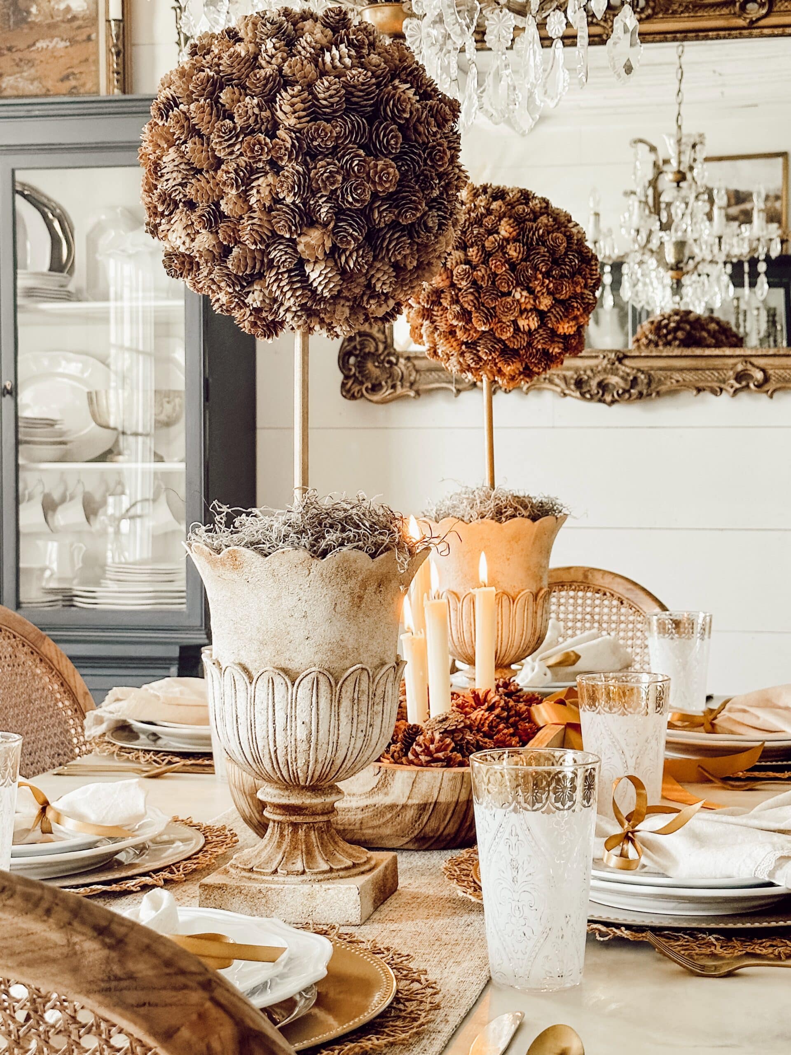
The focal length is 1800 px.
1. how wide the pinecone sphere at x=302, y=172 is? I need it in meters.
0.24 m
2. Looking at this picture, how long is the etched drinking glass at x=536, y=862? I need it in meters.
0.16 m
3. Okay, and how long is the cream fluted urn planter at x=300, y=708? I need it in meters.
0.27 m
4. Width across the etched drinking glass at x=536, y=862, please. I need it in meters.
0.07 m
